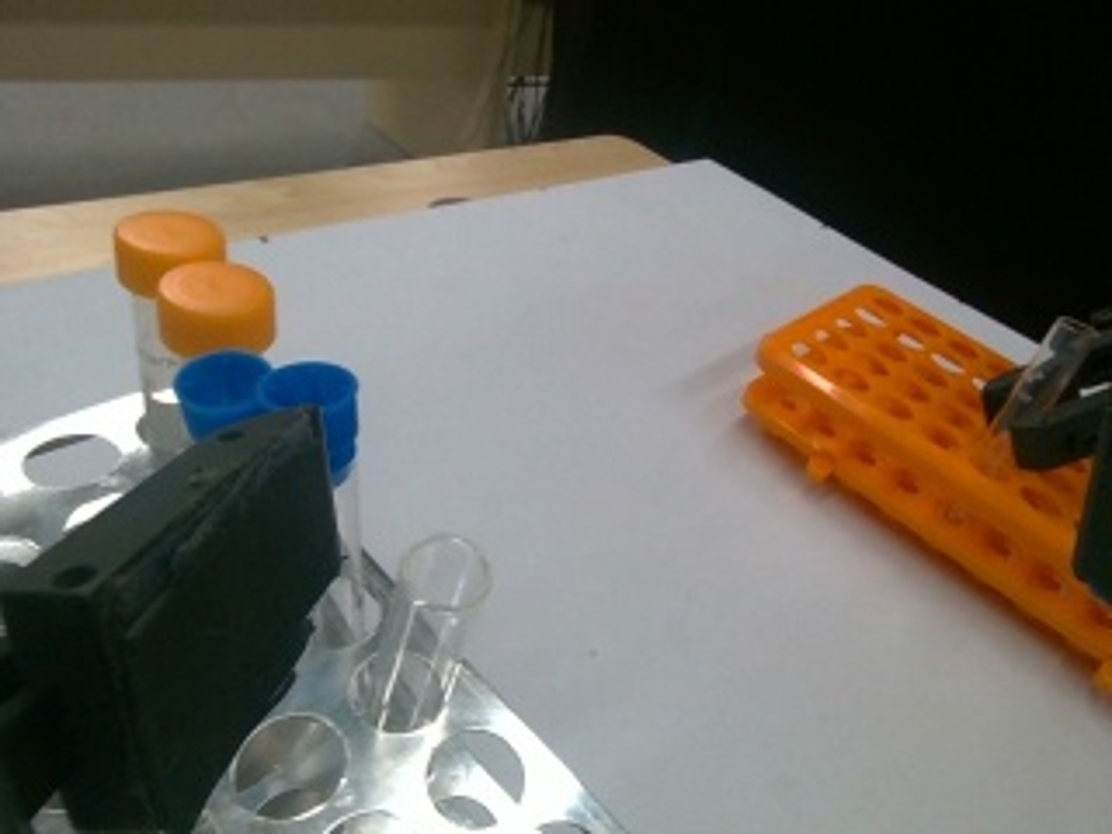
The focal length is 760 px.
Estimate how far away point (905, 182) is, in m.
1.148
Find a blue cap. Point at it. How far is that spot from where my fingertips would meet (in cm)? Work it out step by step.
Where the fingertips would meet: pixel (691, 430), depth ≈ 11.2 cm
Blue cap: pixel (217, 377), depth ≈ 13.4 cm
Ahead = object depth − fingertip depth = 13.4 − 11.2 = 2.2 cm
Right of the fingertips ≈ -8.2 cm
Down from the fingertips ≈ -0.9 cm
Distance = √(ahead² + right² + down²) = √(2.2² + (-8.2)² + (-0.9)²) = 8.5 cm
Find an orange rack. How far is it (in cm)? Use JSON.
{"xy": [863, 394], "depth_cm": 32.9}
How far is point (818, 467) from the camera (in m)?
0.337
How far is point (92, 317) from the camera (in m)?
0.318
